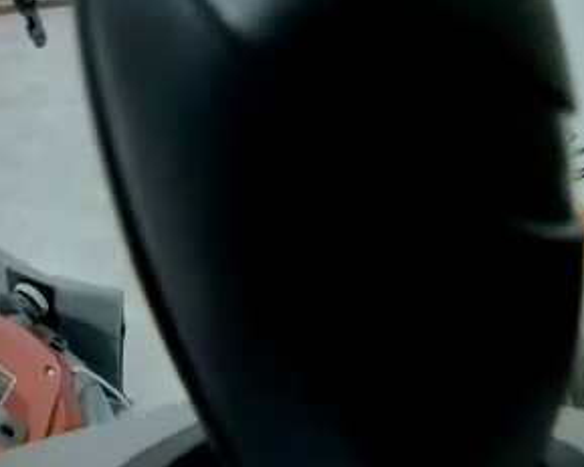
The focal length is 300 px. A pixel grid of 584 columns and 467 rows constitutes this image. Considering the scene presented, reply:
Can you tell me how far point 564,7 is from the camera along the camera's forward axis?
1546mm

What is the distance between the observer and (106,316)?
0.454m

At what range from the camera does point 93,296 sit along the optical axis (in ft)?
1.410

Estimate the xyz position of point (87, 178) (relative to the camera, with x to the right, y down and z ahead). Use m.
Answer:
(-0.807, -0.214, 1.121)

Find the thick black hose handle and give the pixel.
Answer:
(318, 128)

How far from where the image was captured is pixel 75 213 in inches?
39.25

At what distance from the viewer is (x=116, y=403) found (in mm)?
444

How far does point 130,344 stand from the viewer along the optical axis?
765mm

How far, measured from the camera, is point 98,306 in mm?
440

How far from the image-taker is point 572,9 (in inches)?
59.50
